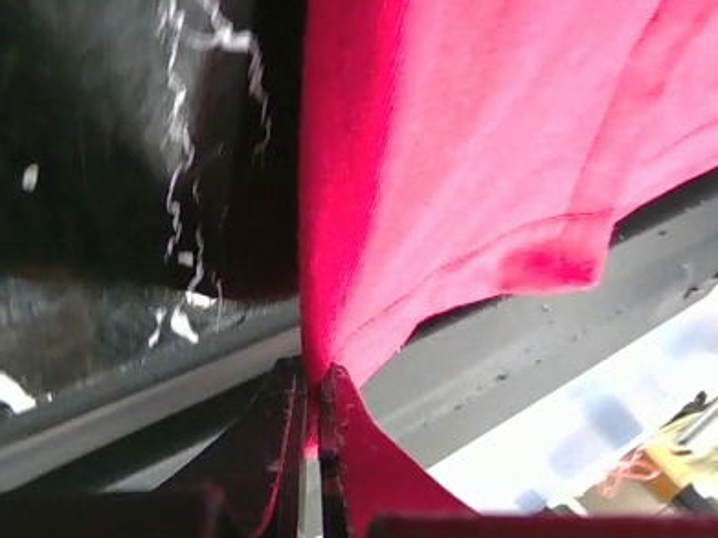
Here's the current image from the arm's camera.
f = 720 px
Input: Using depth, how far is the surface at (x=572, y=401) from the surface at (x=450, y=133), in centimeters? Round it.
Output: Best guess: 31 cm.
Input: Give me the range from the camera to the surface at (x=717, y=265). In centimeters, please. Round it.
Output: Roughly 40 cm from the viewpoint.
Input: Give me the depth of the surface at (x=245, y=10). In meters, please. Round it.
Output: It's 0.10 m away.
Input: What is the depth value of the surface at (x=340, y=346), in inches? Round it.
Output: 6 in from the camera.
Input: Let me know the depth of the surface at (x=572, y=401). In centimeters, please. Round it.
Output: 42 cm, roughly.
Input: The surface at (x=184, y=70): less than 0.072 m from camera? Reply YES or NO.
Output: NO
